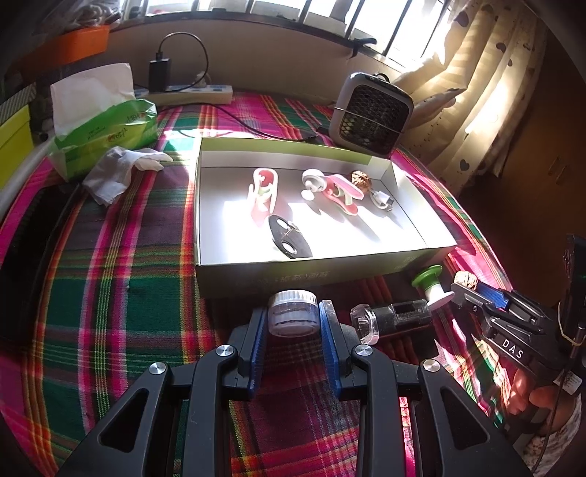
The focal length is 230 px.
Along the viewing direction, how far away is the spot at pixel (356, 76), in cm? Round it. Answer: Around 25 cm.
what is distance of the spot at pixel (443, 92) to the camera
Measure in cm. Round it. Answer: Around 40 cm.
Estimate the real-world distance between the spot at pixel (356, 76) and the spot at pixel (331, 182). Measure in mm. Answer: Around 200 mm.
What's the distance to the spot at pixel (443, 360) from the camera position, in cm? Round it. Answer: Around 14 cm.
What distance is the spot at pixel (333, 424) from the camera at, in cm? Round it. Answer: Around 10 cm.
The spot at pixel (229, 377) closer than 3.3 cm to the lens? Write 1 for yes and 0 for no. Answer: 0
